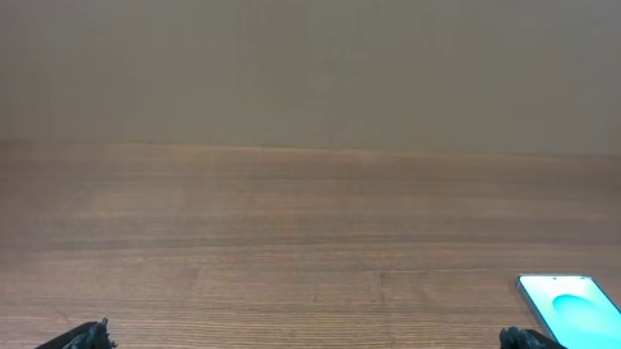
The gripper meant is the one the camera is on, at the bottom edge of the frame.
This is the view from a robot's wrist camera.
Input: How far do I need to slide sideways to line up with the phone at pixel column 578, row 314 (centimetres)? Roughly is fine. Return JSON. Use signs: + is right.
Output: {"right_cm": 22}
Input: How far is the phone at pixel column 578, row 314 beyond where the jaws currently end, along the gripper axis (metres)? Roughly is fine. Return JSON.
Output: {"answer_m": 0.19}
